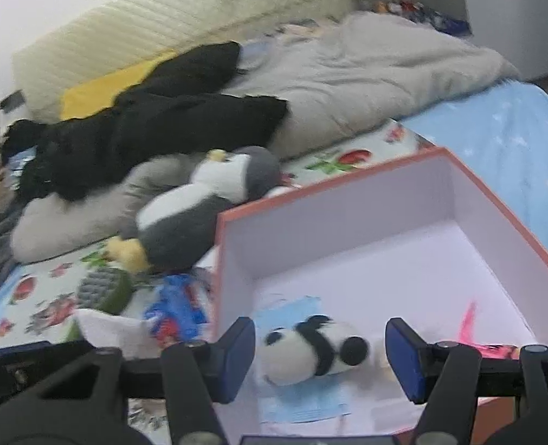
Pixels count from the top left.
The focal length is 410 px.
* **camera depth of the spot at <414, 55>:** 964mm
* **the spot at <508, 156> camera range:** 613mm
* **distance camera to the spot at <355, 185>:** 503mm
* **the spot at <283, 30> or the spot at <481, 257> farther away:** the spot at <283, 30>
